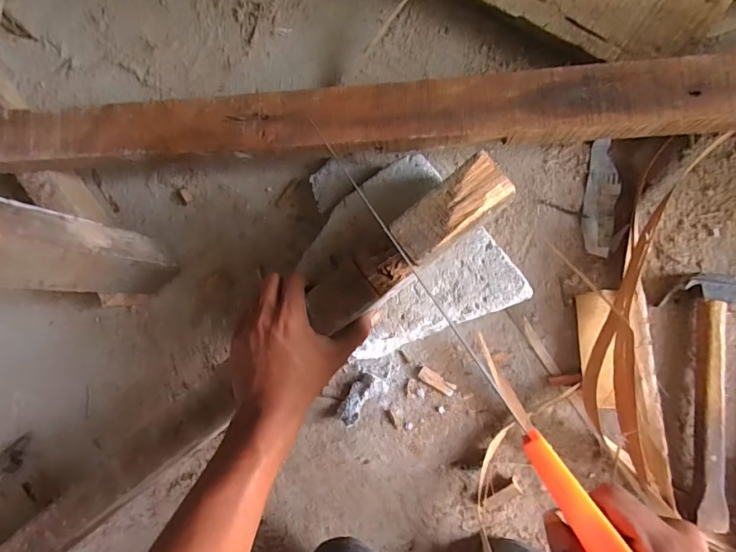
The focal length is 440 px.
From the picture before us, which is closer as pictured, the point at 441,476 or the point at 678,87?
the point at 678,87

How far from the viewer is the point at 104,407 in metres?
0.535

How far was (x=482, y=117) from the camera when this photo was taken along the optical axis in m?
0.426

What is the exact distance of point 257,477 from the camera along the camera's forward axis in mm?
310

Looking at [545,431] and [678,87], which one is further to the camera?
[545,431]

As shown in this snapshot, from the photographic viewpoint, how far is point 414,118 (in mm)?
437

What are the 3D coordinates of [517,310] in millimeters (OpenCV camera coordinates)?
(164, 38, 487)

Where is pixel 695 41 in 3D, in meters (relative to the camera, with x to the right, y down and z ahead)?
(0.320, -0.230, 0.437)

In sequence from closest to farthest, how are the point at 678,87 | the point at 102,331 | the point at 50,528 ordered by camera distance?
1. the point at 678,87
2. the point at 50,528
3. the point at 102,331

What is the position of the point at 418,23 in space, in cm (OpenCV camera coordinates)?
(6.0, -30.2, 52.7)

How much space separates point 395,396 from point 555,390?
0.562ft

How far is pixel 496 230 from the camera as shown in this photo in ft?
1.629

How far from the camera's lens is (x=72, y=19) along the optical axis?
590 mm

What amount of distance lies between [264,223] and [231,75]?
0.198m

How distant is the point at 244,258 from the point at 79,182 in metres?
0.240

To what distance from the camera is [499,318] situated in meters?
0.488

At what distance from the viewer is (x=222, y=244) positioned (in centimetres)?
53.4

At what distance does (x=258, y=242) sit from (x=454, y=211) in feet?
0.854

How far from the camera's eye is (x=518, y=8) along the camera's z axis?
0.479 m

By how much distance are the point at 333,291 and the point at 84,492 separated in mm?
347

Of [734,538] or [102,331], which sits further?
[102,331]

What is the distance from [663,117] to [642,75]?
0.143ft

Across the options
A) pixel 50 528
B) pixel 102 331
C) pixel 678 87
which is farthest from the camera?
pixel 102 331
